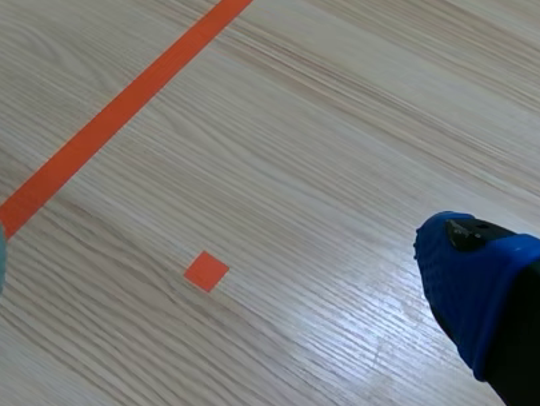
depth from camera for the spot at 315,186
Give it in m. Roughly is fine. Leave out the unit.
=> 0.35
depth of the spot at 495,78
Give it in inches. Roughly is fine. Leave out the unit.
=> 17
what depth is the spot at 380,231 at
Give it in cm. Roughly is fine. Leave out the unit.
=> 34
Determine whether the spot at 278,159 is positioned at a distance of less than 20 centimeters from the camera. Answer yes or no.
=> No.
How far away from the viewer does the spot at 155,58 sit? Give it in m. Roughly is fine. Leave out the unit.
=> 0.39
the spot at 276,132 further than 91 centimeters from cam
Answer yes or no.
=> No.
